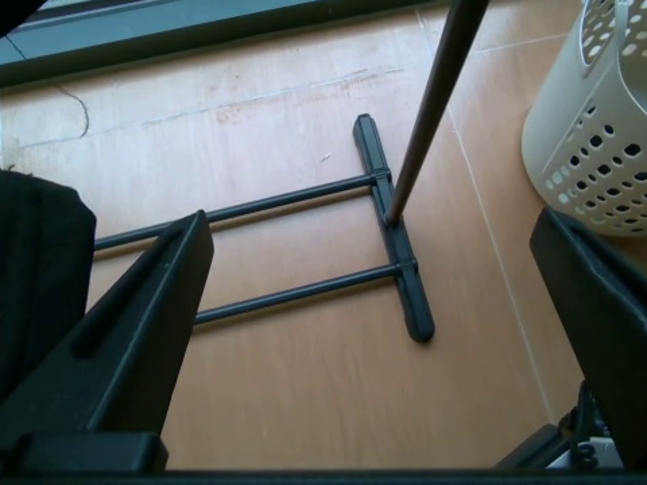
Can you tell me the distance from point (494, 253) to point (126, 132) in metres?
0.701

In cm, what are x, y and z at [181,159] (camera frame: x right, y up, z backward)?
(-25.8, 15.1, -80.9)

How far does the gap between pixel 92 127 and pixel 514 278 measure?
81.0 centimetres

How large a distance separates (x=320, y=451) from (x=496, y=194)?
52.4cm

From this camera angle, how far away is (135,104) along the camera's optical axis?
0.844 meters

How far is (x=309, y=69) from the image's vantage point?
2.791 ft

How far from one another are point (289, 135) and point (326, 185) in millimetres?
130

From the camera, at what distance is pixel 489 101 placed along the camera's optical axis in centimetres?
81.8

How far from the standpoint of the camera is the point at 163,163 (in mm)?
808

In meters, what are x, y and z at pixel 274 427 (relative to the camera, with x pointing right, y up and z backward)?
(-0.076, -0.289, -0.683)

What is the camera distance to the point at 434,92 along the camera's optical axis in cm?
35.1

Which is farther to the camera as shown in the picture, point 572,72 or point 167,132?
point 167,132

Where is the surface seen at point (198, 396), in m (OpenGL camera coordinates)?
(-0.196, -0.244, -0.699)

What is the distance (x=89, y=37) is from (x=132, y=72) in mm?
90

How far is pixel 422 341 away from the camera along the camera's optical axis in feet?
2.285

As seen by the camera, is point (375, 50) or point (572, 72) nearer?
point (572, 72)

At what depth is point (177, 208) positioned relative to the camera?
78.2 centimetres

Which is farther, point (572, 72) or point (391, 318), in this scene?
point (391, 318)

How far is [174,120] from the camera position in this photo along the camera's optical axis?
2.727ft

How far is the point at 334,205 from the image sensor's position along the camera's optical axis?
2.536 feet

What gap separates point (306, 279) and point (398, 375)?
0.215m
